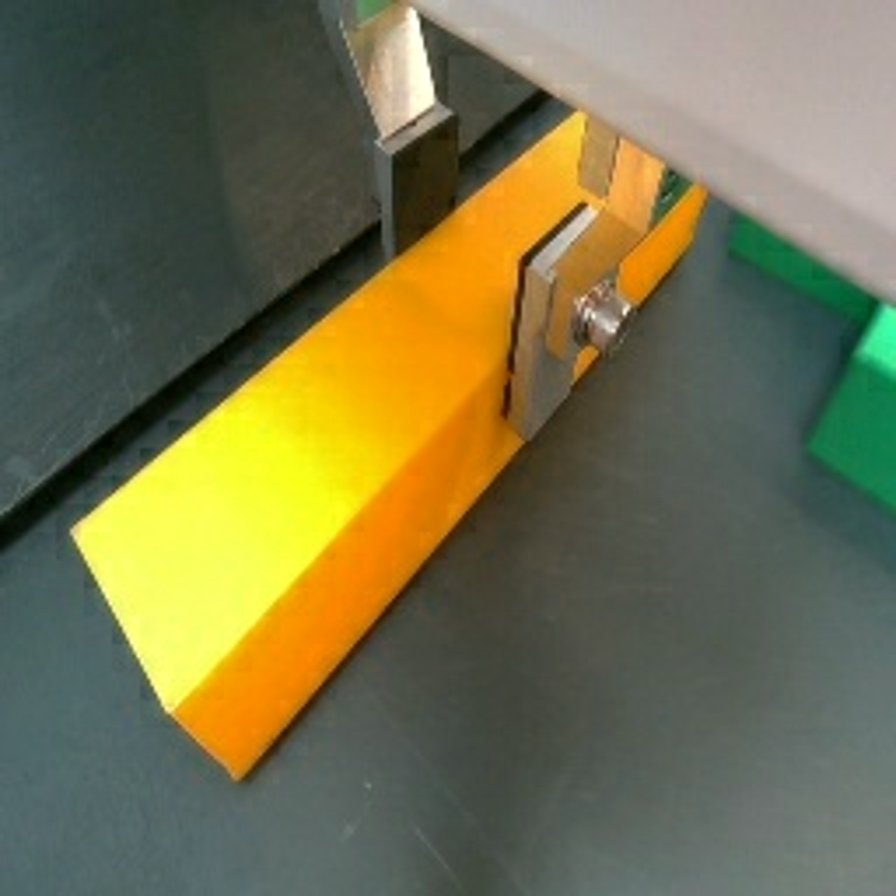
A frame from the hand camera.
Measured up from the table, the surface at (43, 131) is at 55mm.
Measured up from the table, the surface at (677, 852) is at 0mm.
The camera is 128mm above the table.
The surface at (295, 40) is 49mm above the table.
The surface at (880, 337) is 30mm above the table.
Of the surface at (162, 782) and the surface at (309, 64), the surface at (162, 782) is lower.
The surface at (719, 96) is 101mm above the table.
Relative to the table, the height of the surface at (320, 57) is 43mm.
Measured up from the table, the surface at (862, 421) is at 16mm.
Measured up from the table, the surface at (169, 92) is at 51mm.
